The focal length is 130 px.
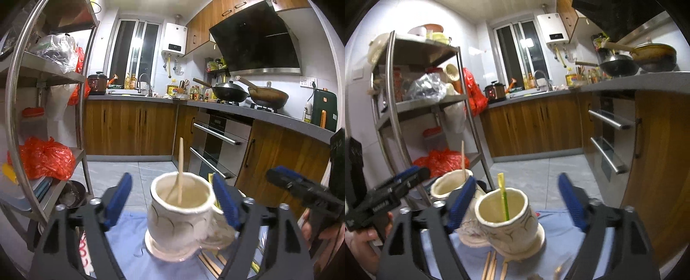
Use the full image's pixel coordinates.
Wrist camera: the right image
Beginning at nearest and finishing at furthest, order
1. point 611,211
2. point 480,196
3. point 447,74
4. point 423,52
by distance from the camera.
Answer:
point 611,211 → point 480,196 → point 423,52 → point 447,74

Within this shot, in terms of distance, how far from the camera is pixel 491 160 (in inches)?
70.19

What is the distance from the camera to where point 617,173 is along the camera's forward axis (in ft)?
1.513

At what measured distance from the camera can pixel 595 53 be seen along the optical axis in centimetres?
123.8

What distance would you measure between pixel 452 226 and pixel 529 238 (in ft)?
0.443

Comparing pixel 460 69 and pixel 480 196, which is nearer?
pixel 480 196

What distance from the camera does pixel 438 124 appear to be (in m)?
0.942

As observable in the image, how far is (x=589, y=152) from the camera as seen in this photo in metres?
1.163

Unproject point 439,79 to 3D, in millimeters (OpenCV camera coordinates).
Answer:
(-420, -336, 559)

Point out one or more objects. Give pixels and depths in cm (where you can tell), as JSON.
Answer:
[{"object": "thin yellow-green stick", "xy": [504, 198]}, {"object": "pale blue cloth", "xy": [560, 224], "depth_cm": 22.3}]

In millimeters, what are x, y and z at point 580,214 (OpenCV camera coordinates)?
(42, 49, 73)

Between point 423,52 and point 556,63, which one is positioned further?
point 556,63

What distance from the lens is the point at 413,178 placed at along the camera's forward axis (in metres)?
0.121

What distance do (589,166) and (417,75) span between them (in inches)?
69.00

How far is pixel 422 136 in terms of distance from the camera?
78.9 centimetres

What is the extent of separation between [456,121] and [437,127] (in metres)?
0.188

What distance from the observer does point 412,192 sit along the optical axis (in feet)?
1.443

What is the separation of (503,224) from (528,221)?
0.127ft
